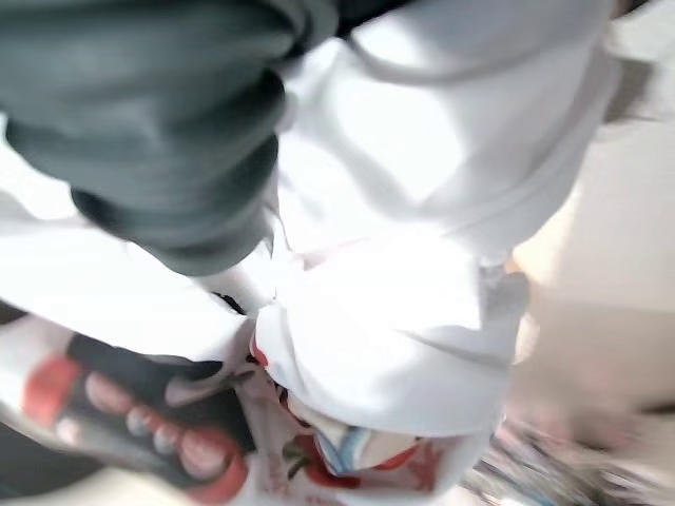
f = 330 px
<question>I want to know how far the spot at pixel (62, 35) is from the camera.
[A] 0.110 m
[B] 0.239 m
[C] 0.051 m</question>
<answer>[C] 0.051 m</answer>
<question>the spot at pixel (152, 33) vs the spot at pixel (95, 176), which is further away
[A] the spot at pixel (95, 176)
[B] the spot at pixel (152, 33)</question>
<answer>[A] the spot at pixel (95, 176)</answer>
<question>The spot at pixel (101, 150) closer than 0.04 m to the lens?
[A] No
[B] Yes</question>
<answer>[A] No</answer>
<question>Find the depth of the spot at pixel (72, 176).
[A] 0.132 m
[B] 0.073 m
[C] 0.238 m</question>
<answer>[B] 0.073 m</answer>
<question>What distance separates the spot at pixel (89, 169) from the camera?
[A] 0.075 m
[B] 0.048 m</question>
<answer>[A] 0.075 m</answer>
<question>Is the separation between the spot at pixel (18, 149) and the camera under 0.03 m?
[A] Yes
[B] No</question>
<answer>[B] No</answer>
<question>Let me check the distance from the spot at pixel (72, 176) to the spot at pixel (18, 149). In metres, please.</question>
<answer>0.012 m.</answer>
